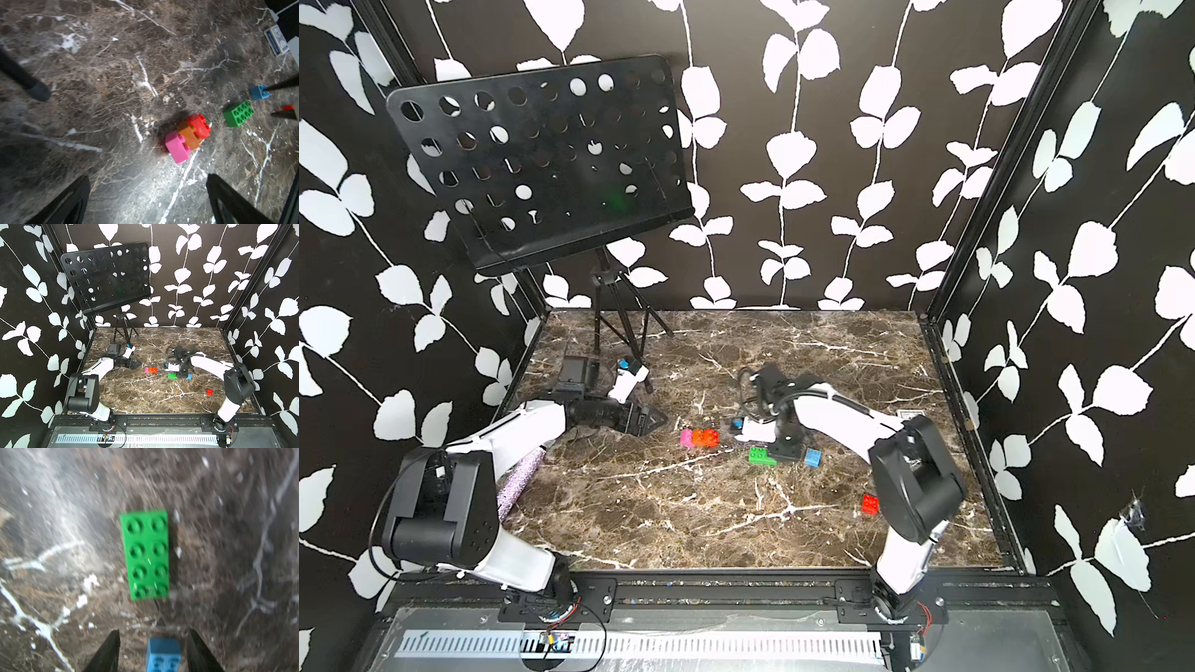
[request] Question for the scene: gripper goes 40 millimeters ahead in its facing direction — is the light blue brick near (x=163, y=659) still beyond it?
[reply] no
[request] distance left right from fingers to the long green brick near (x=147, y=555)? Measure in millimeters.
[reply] 3 millimeters to the left
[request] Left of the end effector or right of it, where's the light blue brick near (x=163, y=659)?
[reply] right
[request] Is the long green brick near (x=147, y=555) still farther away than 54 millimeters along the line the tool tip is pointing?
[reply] no
